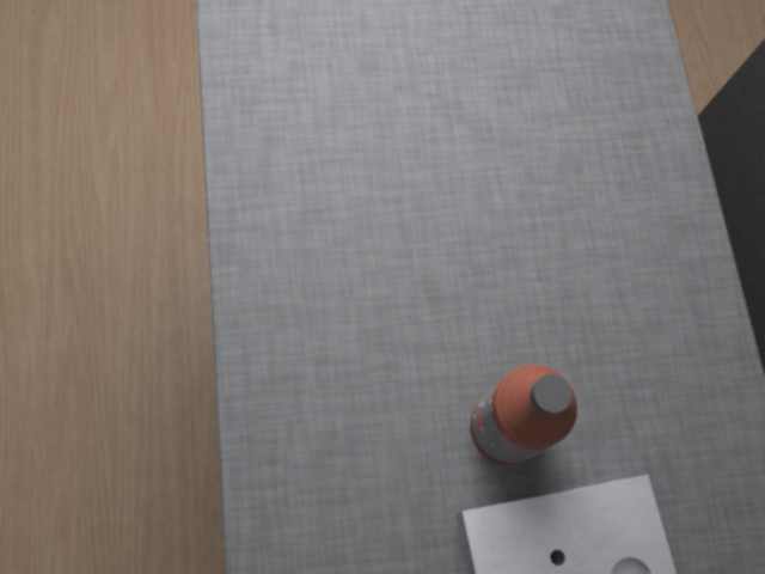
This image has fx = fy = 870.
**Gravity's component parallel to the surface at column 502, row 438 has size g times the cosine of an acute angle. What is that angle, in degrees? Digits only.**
0

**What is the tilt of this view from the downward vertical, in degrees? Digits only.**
20

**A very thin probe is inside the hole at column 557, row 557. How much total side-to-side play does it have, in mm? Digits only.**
14

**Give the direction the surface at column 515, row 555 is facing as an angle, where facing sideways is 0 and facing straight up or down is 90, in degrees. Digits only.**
90

